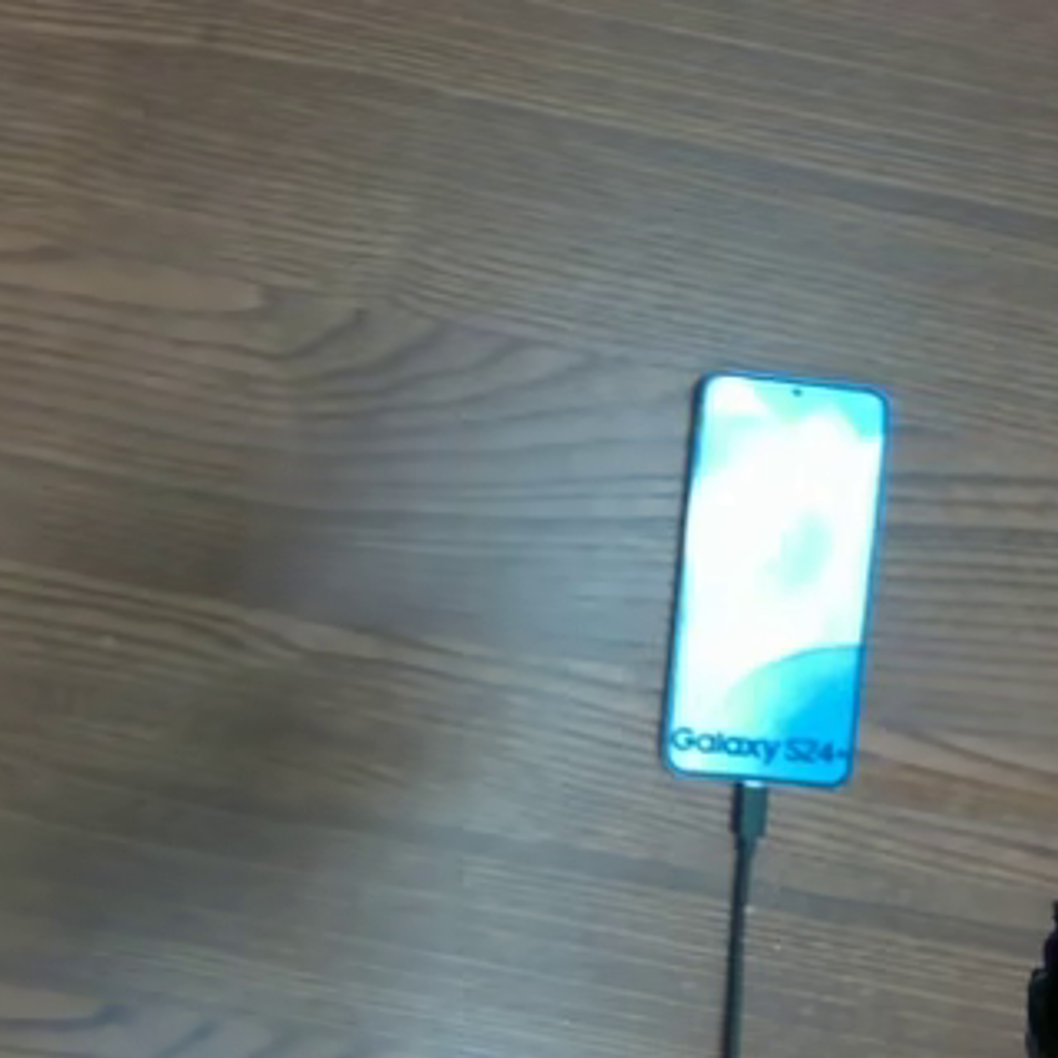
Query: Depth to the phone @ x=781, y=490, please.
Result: 41.8 cm.
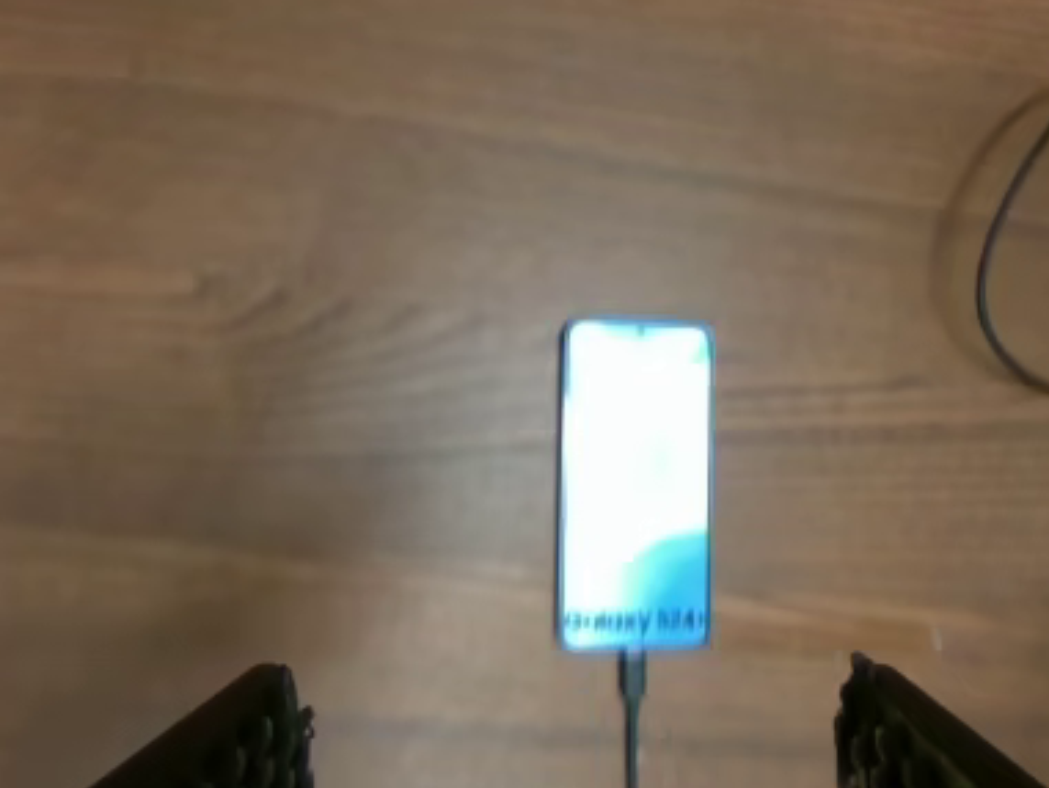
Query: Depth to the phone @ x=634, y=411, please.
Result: 43.7 cm.
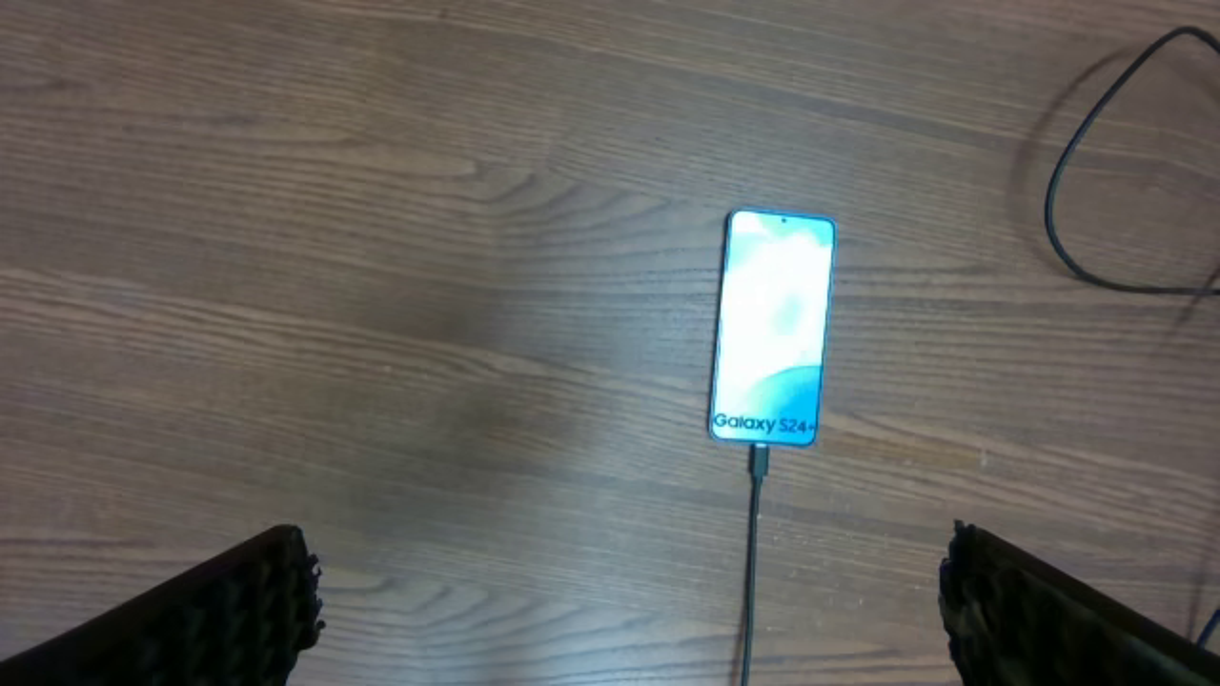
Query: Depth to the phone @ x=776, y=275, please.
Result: 42.1 cm.
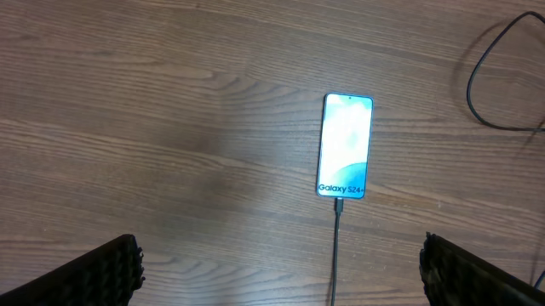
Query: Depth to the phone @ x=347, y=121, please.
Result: 42.1 cm.
